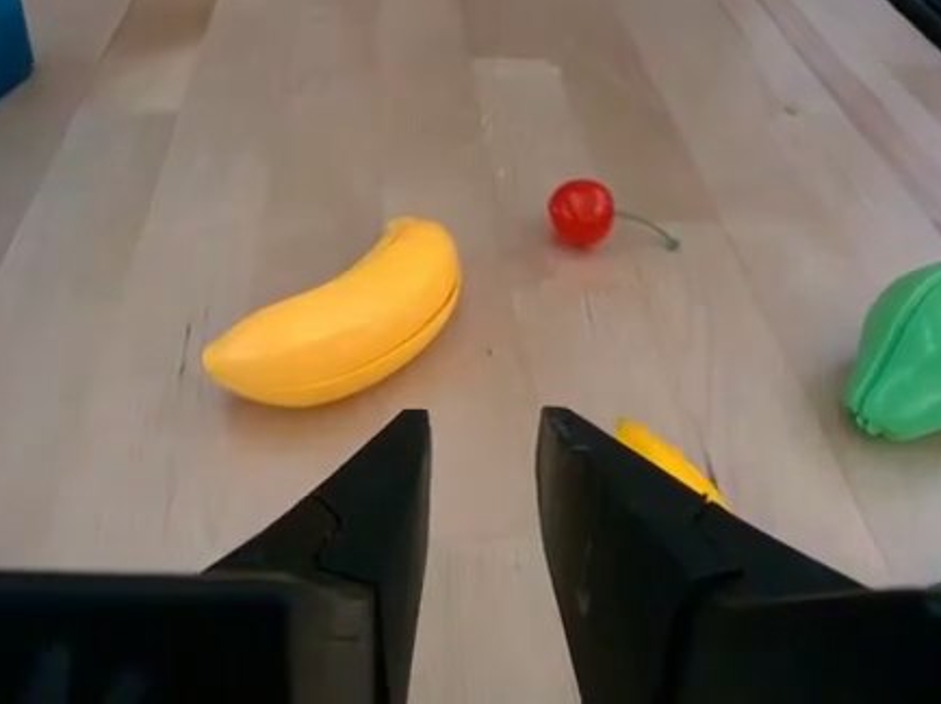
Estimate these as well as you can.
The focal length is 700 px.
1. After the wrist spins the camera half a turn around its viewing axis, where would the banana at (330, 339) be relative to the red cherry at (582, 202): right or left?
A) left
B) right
B) right
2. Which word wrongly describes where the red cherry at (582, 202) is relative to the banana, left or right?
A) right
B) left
B) left
